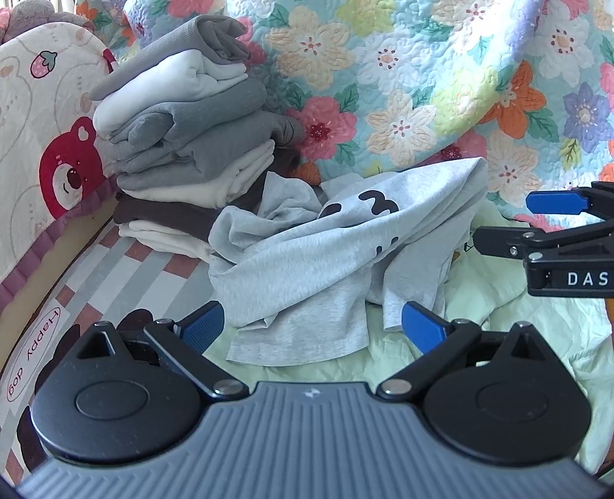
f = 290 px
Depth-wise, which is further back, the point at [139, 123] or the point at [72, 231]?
The point at [72, 231] is the farther one.

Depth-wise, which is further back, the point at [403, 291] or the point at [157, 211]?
The point at [157, 211] is the farther one.

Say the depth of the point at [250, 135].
44.1 centimeters, roughly.

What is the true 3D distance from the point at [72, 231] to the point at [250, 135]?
I'd say 47.8 centimeters.

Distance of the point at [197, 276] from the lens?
I'd estimate 46.6 centimeters.

